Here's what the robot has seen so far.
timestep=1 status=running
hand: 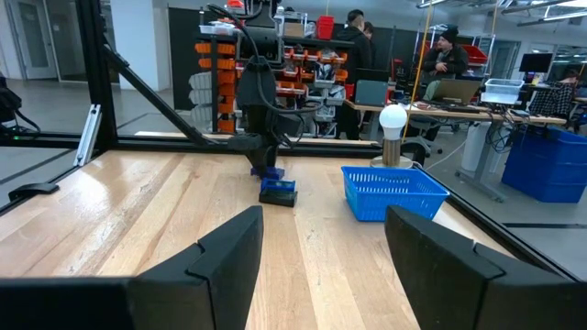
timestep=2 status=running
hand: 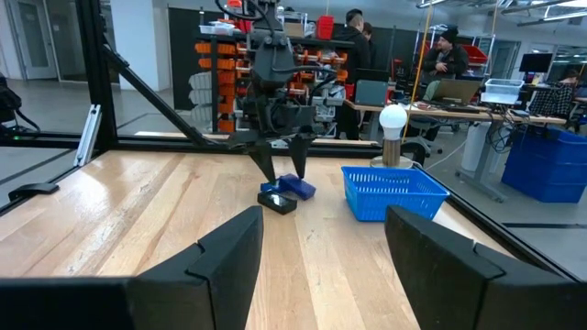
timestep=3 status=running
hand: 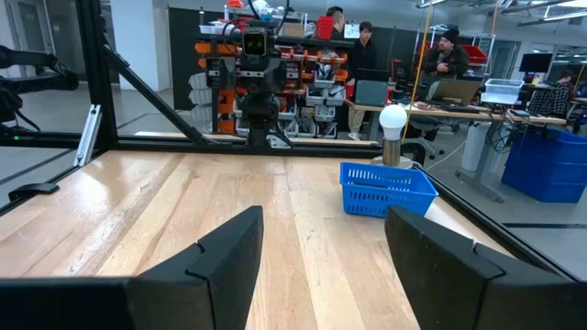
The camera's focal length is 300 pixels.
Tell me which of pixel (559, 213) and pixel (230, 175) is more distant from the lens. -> Pixel (559, 213)
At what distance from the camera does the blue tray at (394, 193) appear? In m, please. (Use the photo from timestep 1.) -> 0.457 m
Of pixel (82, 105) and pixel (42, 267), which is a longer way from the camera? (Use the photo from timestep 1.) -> Pixel (82, 105)
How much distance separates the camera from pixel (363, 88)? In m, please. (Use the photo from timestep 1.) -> 2.300 m
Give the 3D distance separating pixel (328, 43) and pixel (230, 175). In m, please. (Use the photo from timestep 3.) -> 1.895 m
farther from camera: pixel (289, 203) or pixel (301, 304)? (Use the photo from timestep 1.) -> Pixel (289, 203)
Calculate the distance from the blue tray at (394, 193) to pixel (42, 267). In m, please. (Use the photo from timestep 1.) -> 0.458 m
